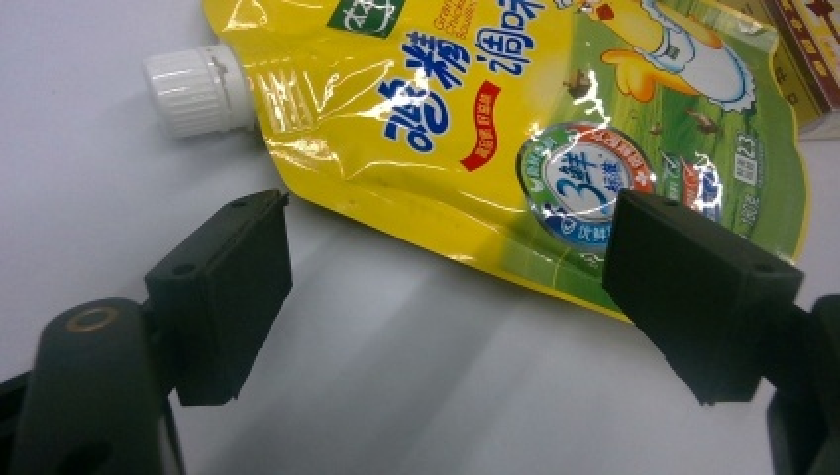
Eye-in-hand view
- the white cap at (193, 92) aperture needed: 2 cm
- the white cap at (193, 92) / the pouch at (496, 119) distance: 8 cm
